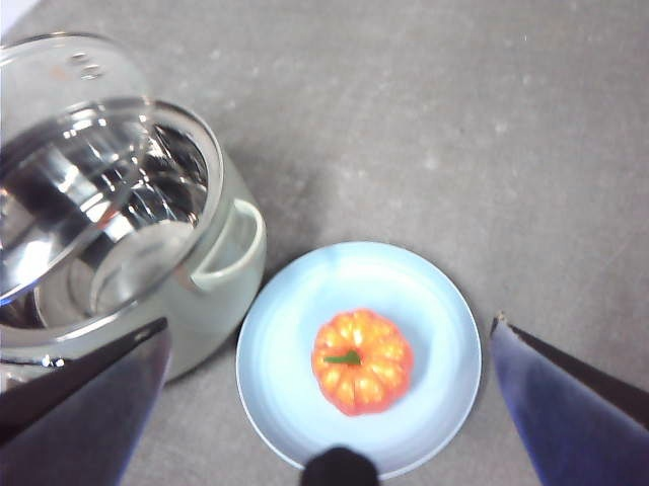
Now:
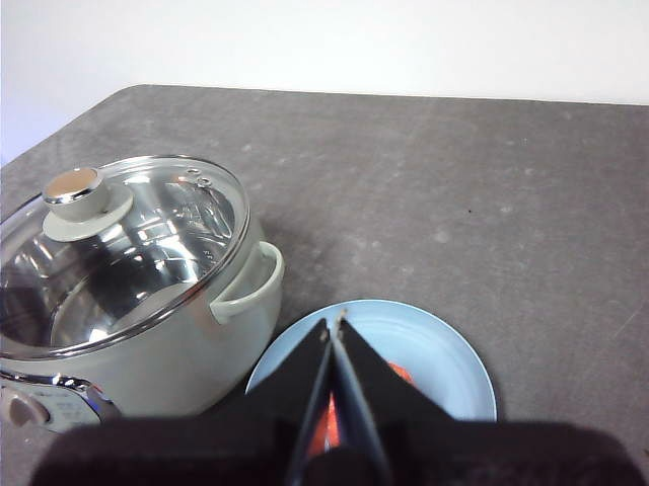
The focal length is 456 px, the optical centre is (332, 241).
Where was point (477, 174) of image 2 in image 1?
[470, 84]
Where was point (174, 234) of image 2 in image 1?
[144, 175]
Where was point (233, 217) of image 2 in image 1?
[206, 168]
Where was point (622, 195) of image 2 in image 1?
[624, 108]
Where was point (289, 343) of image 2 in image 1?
[278, 290]
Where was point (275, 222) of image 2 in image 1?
[254, 149]
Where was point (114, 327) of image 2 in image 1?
[97, 277]
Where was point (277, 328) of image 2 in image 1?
[265, 273]
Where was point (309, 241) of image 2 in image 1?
[292, 171]
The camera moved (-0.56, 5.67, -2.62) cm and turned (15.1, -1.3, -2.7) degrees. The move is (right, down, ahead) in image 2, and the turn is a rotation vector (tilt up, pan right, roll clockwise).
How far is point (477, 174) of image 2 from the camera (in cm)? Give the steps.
In image 1: (470, 84)
Lens distortion: small
With the camera's turn undone = (470, 84) rotated by (-15.1, 1.3, 2.7) degrees = (478, 216)
Shift in y = 216 - 174 = 42 px
Pixels from centre = 216 - 241 = -25 px
Depth = (focal length · move down - pixels from centre · move ahead) / shift = (456 · 5.67 - (-25) · (-2.62)) / 42 = (2585.52 - 65.5) / 42 = 2520.02 / 42 = 60.0 cm
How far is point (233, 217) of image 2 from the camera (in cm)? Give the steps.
In image 1: (206, 168)
Lens distortion: small
With the camera's turn undone = (206, 168) rotated by (-15.1, 1.3, 2.7) degrees = (219, 283)
Shift in y = 283 - 217 = 66 px
Pixels from centre = 283 - 241 = 42 px
Depth = (focal length · move down - pixels from centre · move ahead) / shift = (456 · 5.67 - 42 · (-2.62)) / 66 = (2585.52 - (-110.04)) / 66 = 2695.56 / 66 = 40.8 cm
